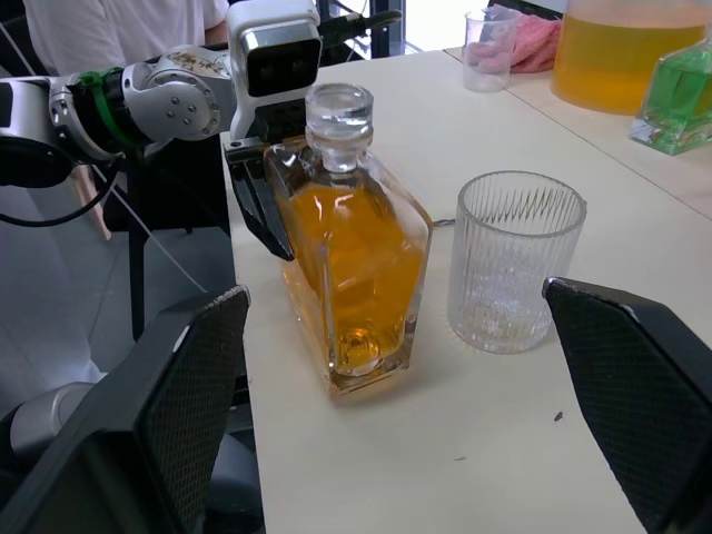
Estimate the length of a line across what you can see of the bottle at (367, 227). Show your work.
True size: about 6.3 cm
Endpoints: (294, 250), (424, 210)
Size in pixels = sqrt((424 - 294)^2 + (250 - 210)^2) = 136 px
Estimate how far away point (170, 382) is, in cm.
6.3
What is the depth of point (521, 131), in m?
0.511
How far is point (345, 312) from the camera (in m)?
0.207
